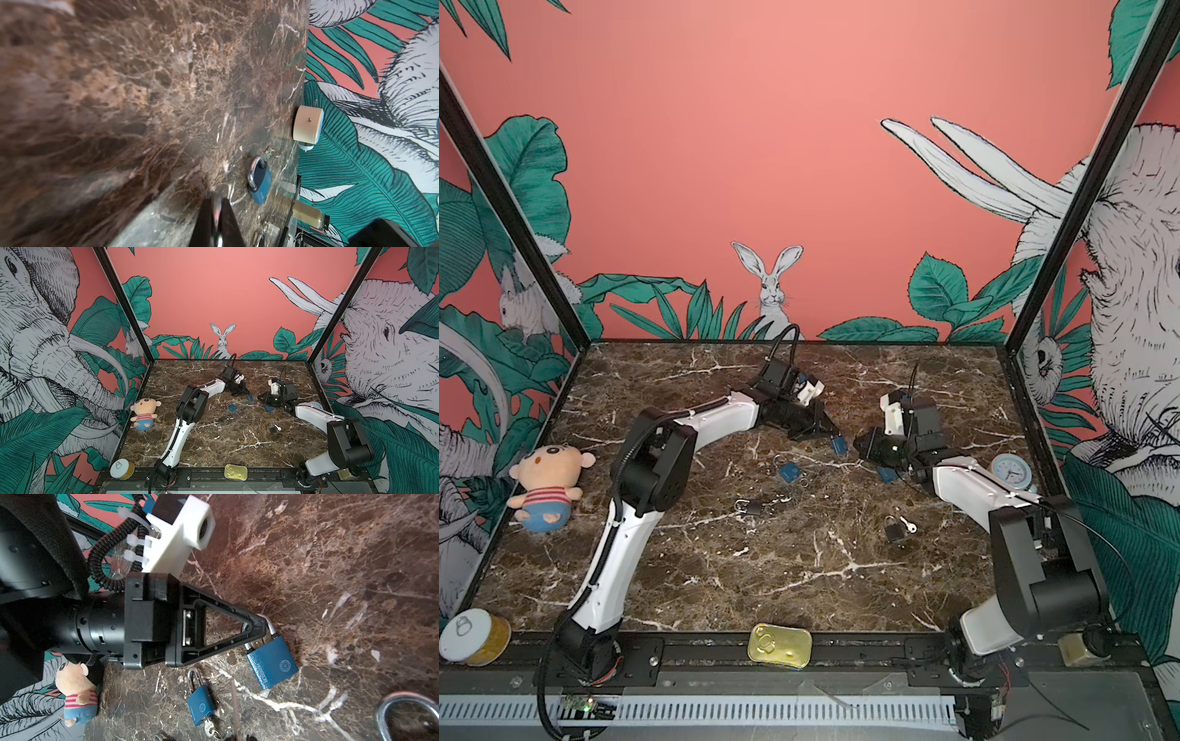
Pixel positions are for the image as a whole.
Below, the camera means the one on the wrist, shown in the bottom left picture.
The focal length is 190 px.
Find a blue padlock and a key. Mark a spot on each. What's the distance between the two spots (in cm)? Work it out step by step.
Blue padlock: at (272, 665), depth ≈ 17.9 cm
Key: at (235, 706), depth ≈ 21.1 cm
Offset across the image ≈ 5.8 cm
Depth offset = 21.1 − 17.9 = 3.2 cm
Total distance = √(offset across the image² + depth offset²) = √(5.8² + 3.2²) = 6.6 cm
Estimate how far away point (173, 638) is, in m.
0.154
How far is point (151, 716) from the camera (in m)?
0.344
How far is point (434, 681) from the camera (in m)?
0.120
